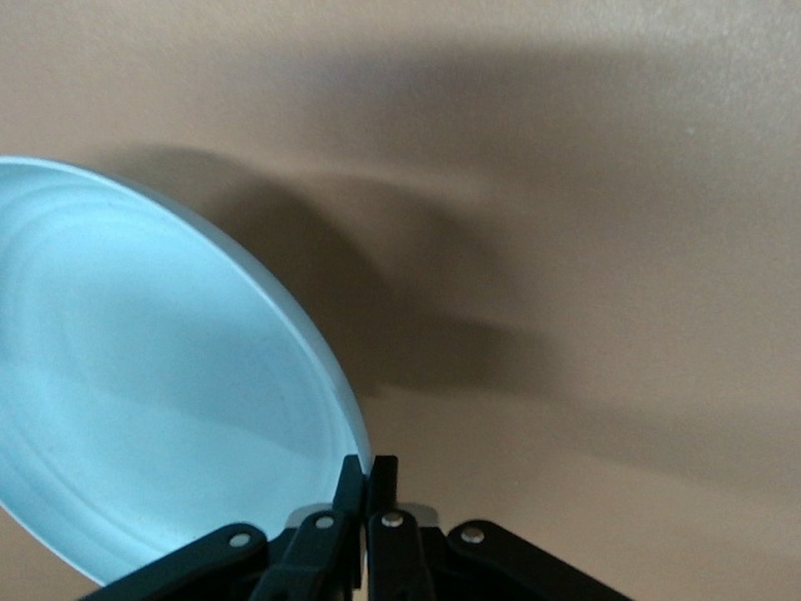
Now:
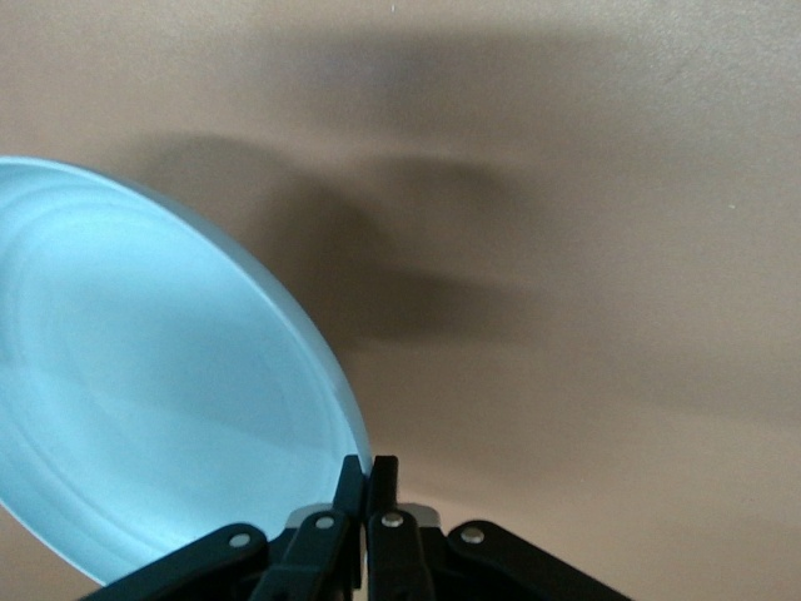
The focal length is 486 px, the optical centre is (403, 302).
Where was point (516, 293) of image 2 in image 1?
[432, 243]
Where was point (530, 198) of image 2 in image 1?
[444, 119]
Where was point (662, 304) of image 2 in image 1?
[606, 261]
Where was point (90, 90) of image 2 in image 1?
out of view
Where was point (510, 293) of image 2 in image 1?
[424, 243]
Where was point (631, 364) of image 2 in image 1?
[569, 338]
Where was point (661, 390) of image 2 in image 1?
[605, 372]
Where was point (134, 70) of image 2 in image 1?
out of view
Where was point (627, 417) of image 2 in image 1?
[566, 405]
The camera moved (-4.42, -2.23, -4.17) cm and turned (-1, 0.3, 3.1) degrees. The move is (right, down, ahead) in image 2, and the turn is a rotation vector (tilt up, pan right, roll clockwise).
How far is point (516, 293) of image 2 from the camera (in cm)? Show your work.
Same point in image 1: (432, 243)
Lens distortion: small
Without the rotation = (432, 243) rotated by (1, -0.3, -3.1) degrees = (426, 233)
Disparity in x = 426 - 516 = -90 px
Pixels from centre = 426 - 403 = 23 px
Depth = (focal length × move right - pixels from centre × move ahead) / disparity = (486 × (-4.42) - 23 × (-4.17)) / (-90) = (-2148.12 - (-95.91)) / (-90) = -2052.21 / (-90) = 22.8 cm
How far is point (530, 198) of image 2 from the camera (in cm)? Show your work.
Same point in image 1: (444, 119)
Lens distortion: small
Without the rotation = (444, 119) rotated by (1, -0.3, -3.1) degrees = (431, 107)
Disparity in x = 431 - 530 = -99 px
Pixels from centre = 431 - 403 = 28 px
Depth = (focal length × move right - pixels from centre × move ahead) / disparity = (486 × (-4.42) - 28 × (-4.17)) / (-99) = (-2148.12 - (-116.76)) / (-99) = -2031.36 / (-99) = 20.5 cm
